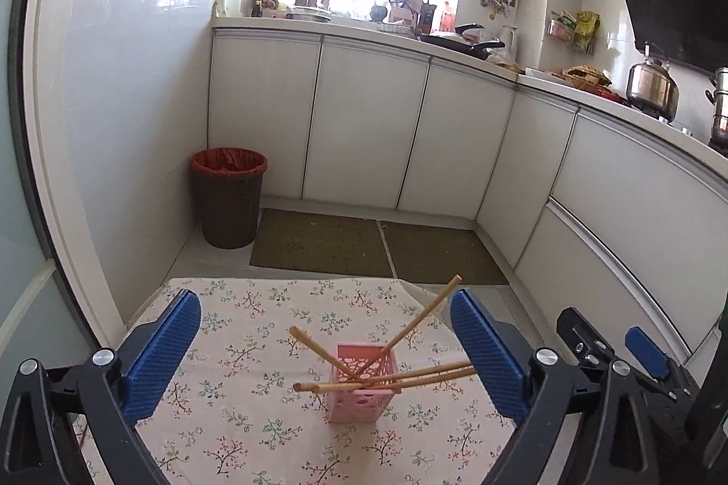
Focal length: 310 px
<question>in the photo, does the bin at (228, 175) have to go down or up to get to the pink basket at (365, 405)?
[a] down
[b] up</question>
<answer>a</answer>
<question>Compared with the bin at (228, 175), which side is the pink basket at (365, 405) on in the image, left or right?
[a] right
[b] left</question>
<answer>a</answer>
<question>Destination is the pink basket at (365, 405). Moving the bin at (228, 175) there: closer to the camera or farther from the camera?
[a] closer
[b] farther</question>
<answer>a</answer>
